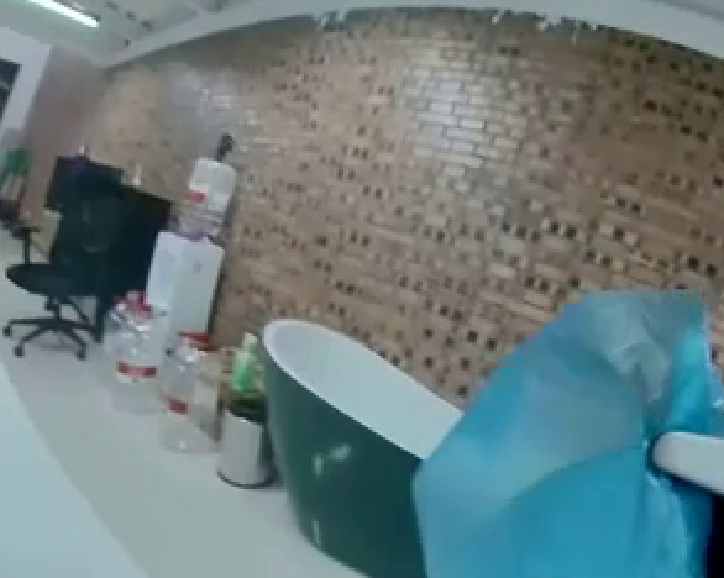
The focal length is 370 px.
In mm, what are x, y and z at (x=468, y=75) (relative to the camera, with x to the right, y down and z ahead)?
(441, -1018, 1672)

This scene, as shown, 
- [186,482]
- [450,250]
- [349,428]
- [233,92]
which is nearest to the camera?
[349,428]

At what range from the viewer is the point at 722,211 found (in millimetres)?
1036

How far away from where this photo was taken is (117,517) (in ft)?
3.31

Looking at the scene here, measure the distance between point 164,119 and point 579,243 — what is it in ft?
10.35

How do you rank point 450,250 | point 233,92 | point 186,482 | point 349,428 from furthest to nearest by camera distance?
1. point 233,92
2. point 450,250
3. point 186,482
4. point 349,428

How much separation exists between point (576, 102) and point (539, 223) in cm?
57.0

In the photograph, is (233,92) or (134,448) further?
(233,92)

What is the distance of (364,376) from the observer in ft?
5.13

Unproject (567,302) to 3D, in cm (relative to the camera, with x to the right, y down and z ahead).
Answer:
(76.7, 2.4, 128.8)

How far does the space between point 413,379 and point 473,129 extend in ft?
3.73

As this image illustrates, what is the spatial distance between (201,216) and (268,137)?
59.9 centimetres

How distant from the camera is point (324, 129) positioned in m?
2.05

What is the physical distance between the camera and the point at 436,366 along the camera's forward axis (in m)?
1.54

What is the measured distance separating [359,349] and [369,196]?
28.79 inches

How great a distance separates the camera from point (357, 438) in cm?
97.9

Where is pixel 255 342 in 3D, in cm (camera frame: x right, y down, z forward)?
(-59.3, 27.8, 210.2)

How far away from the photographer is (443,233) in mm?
1614

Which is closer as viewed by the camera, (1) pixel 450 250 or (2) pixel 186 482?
(2) pixel 186 482

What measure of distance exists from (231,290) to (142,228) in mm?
812

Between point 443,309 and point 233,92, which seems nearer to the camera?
point 443,309

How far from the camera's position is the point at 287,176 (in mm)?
2134

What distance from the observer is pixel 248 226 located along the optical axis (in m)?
2.25
